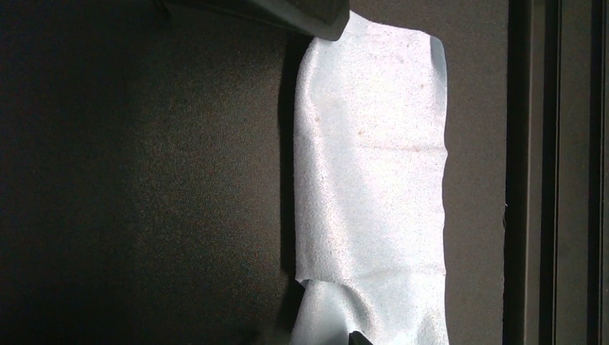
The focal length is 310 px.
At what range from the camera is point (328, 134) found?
0.114 m

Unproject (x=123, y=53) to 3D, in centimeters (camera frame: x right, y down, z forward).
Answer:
(-6.2, -4.1, 10.4)

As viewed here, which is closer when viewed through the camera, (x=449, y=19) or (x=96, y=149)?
(x=96, y=149)

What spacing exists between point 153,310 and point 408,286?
9.4 cm

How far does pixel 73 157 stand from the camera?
0.099 meters

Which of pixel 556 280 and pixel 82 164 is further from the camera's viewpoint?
pixel 556 280

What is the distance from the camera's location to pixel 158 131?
0.106 m

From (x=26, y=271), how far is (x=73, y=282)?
1.3 centimetres

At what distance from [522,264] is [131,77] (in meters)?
0.179

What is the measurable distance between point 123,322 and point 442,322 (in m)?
0.119

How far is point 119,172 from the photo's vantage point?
0.102 m

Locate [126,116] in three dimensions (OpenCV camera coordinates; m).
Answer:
(-0.060, -0.020, 0.103)

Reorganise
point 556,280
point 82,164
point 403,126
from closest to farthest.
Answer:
point 82,164 < point 403,126 < point 556,280

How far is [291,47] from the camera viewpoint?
0.386 feet

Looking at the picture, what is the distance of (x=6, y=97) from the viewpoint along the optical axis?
9.5 cm

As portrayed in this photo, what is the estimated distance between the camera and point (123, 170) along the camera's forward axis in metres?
0.103

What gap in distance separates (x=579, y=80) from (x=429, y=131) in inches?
3.65

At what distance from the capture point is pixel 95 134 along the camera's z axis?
0.101m

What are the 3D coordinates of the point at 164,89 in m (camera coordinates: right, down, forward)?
(-0.049, -0.029, 0.106)

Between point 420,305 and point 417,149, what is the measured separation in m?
0.063

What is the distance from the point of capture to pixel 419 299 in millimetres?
125

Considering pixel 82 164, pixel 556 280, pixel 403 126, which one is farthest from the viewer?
pixel 556 280

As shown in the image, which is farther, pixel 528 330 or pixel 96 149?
pixel 528 330
